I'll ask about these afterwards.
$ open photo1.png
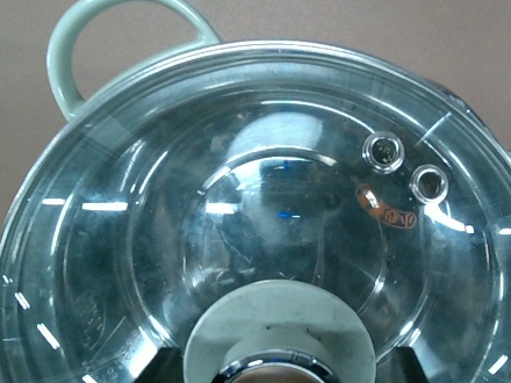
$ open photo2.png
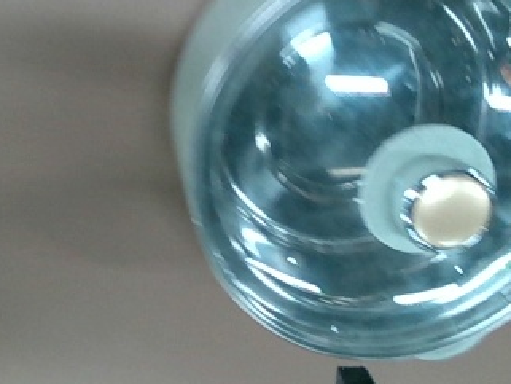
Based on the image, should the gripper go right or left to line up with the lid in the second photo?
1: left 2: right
2
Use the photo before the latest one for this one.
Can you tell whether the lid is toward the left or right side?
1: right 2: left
2
